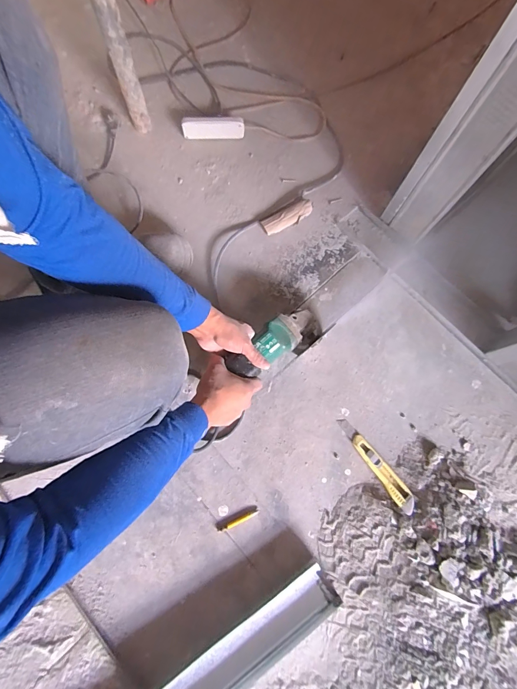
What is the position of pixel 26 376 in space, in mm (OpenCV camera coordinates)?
(-218, 30, 310)

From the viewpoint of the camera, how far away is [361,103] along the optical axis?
0.836m

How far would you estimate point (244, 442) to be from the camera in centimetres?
63.3

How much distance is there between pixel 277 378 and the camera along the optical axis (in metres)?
0.663

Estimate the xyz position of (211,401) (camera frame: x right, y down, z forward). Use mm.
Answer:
(-72, 88, 504)

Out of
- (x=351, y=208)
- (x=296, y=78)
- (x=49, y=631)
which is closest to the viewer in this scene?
(x=49, y=631)

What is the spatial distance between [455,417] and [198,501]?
20.52 inches

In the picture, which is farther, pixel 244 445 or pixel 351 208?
pixel 351 208

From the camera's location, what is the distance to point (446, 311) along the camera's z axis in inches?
27.51

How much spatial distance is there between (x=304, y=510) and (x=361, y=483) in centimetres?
11.8

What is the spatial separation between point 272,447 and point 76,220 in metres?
0.487

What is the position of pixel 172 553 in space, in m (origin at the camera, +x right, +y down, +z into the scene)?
(-0.153, 0.369, 0.582)

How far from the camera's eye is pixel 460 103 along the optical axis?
0.475 metres

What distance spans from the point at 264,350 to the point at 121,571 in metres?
0.458

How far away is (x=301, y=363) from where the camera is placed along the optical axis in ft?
2.206

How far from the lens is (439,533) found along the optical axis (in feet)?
1.874

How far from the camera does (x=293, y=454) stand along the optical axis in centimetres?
62.7

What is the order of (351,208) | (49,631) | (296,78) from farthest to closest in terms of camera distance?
1. (296,78)
2. (351,208)
3. (49,631)

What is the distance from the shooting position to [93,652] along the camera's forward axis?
20.86 inches

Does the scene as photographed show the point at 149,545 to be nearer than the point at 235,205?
Yes

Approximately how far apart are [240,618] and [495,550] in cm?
45.6

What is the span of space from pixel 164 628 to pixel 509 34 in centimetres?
96.6
